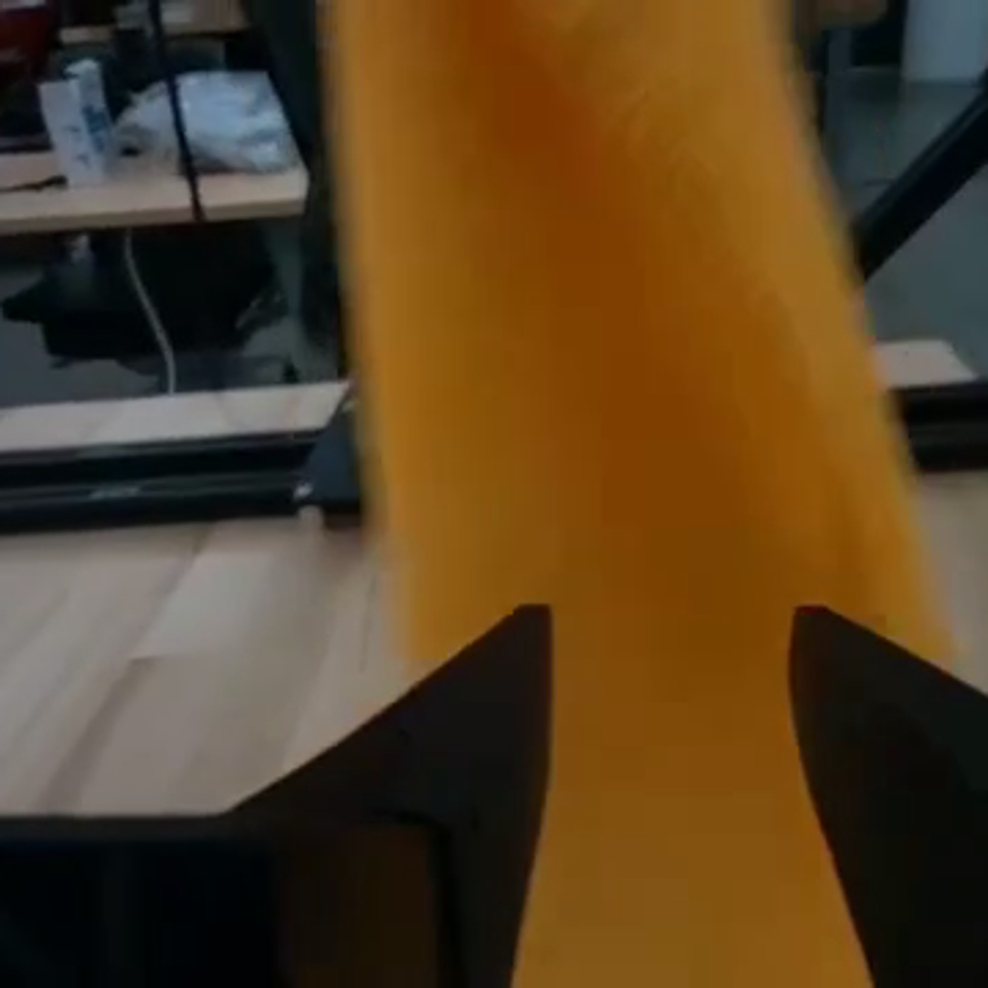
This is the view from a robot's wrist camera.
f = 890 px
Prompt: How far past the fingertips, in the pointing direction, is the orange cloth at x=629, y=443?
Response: Roughly 3.9 cm

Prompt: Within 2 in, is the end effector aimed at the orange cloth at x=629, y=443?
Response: Yes

